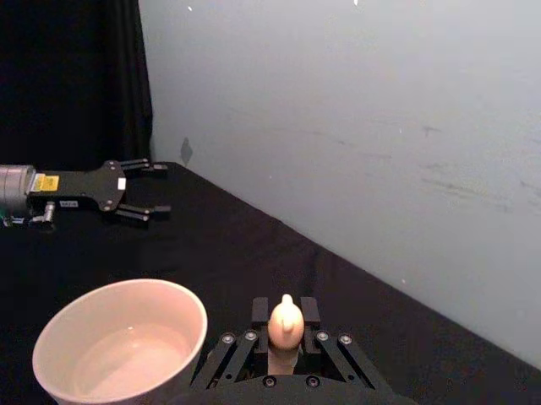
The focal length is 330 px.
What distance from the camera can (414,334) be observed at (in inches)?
15.08

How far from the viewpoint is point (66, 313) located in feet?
0.943

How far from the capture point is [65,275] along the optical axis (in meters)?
0.447

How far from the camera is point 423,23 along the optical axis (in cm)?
36.4

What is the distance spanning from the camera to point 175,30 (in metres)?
0.775

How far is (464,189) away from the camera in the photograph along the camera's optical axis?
14.56 inches

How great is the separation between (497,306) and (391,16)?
13.99 inches

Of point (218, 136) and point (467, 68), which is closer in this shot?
point (467, 68)

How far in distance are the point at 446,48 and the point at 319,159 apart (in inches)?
8.95

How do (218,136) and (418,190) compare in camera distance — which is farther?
(218,136)

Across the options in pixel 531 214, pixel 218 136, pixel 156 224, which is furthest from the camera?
pixel 218 136

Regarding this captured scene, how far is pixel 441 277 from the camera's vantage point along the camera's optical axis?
1.355 ft

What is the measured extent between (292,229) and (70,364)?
387mm

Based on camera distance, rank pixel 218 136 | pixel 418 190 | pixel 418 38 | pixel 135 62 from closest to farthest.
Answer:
pixel 418 38 → pixel 418 190 → pixel 218 136 → pixel 135 62

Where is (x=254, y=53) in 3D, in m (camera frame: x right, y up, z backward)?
(-0.024, 0.263, -0.585)

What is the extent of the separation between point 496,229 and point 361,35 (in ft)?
0.924

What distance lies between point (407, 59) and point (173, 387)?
40.7 centimetres

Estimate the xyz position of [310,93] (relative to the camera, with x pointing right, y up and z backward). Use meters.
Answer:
(0.064, 0.168, -0.509)

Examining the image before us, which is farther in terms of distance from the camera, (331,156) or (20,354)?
(331,156)

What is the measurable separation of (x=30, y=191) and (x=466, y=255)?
1.621 ft

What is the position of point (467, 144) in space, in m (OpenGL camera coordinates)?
(0.216, 0.063, -0.357)

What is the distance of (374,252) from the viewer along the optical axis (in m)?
0.483

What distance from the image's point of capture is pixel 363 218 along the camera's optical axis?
0.486 m
